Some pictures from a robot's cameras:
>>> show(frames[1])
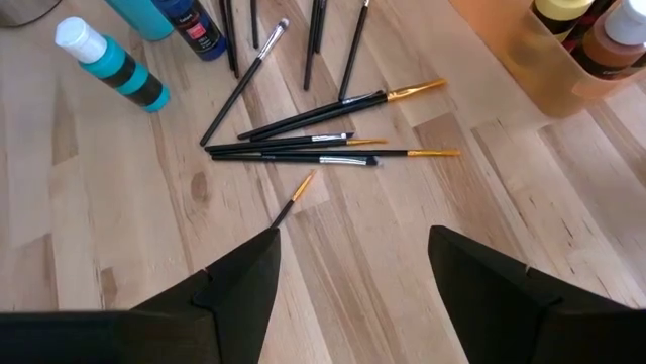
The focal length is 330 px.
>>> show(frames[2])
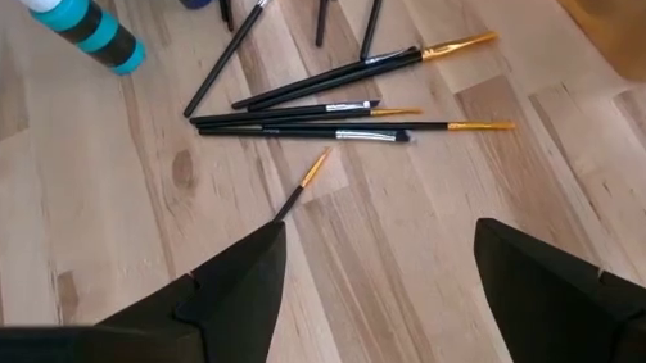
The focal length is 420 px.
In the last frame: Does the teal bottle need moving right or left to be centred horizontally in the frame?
right
